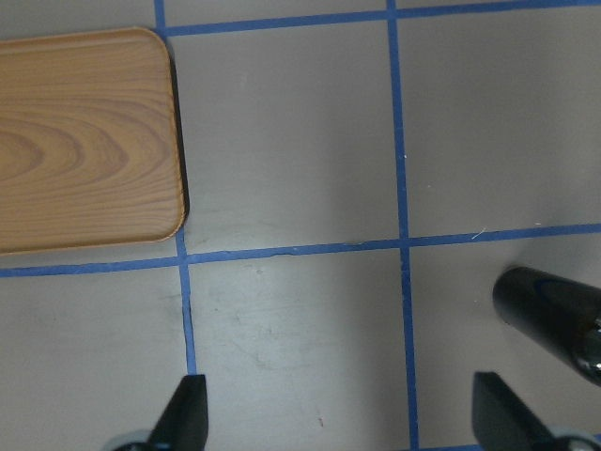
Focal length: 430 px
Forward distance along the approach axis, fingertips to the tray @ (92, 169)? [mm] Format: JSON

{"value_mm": 314}

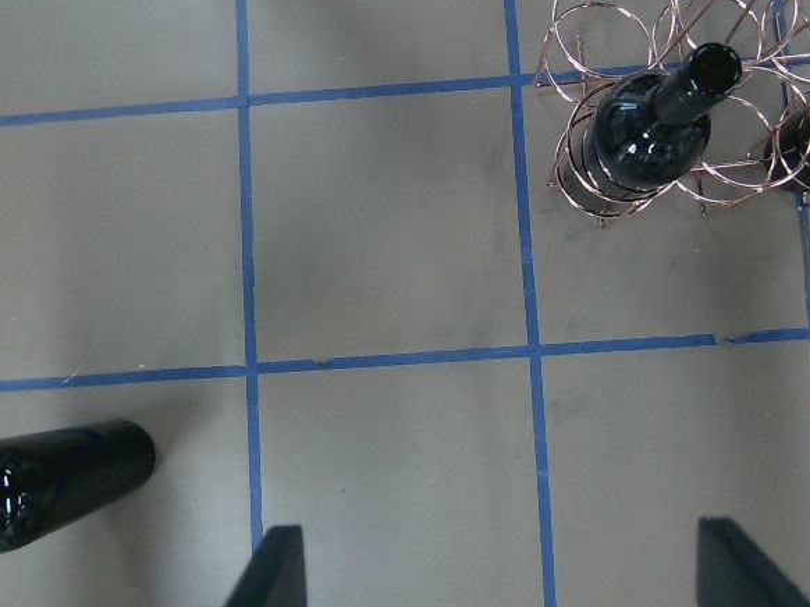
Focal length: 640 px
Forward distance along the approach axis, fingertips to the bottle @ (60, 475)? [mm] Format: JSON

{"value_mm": 260}

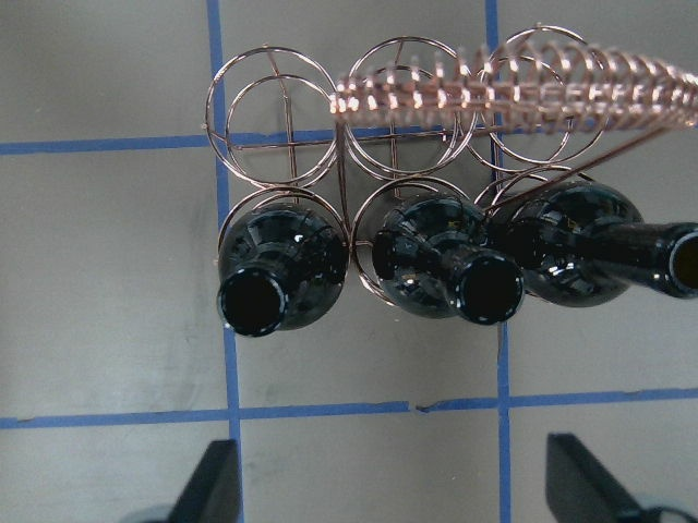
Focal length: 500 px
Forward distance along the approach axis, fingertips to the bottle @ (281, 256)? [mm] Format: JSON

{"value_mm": 57}

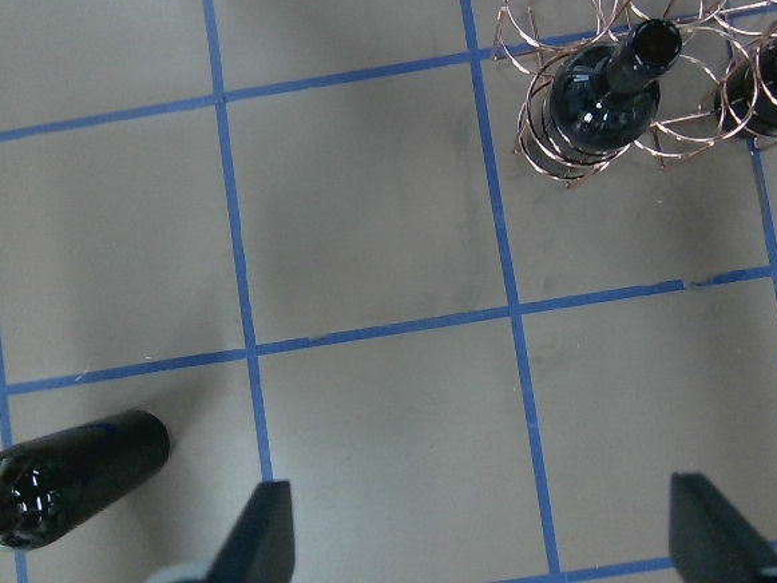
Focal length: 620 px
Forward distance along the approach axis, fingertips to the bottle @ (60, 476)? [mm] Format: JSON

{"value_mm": 249}

